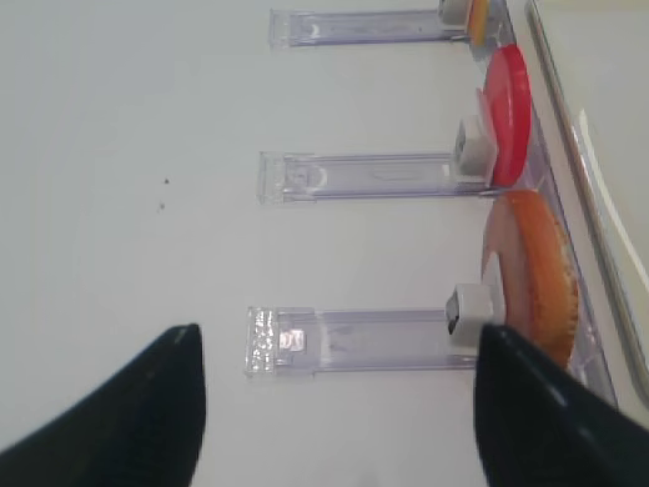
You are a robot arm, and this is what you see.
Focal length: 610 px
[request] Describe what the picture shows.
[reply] Dark gripper fingers reach over a white surface with three clear plastic rails, whose right ends hold white blocks and coloured pieces, including a red disc and a thicker orange-brown disc.
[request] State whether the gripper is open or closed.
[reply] The gripper is open.
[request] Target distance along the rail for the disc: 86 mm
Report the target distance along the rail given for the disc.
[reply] The target distance along the rail is 86 mm.
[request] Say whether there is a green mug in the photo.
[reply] No, there isn't.
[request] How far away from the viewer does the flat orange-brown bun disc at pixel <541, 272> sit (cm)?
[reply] From the lens, the flat orange-brown bun disc at pixel <541, 272> is about 24.1 cm away.
